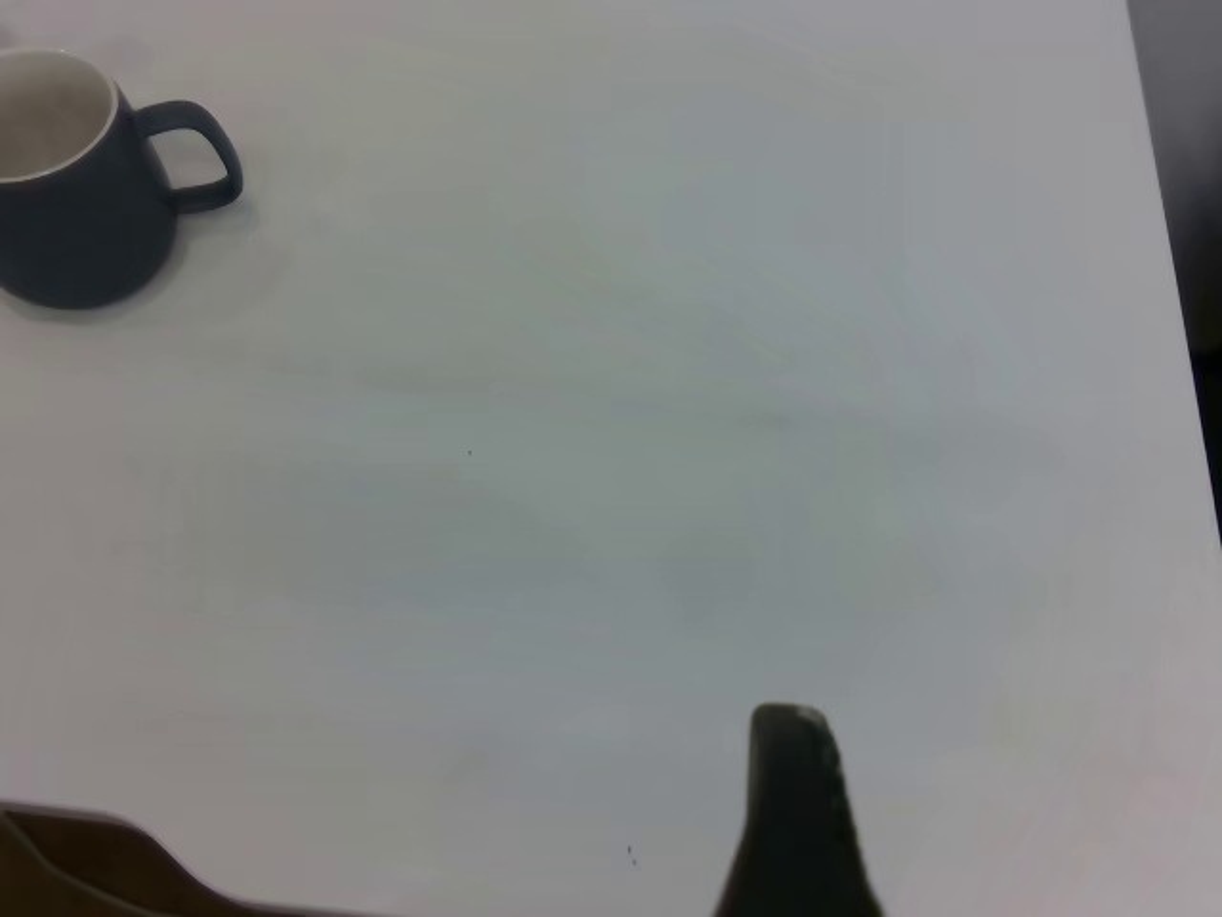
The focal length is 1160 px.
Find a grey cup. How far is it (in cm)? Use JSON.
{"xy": [86, 182], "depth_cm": 49.1}
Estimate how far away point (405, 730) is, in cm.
46.5
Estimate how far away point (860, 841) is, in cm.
45.2
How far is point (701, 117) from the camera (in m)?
0.63
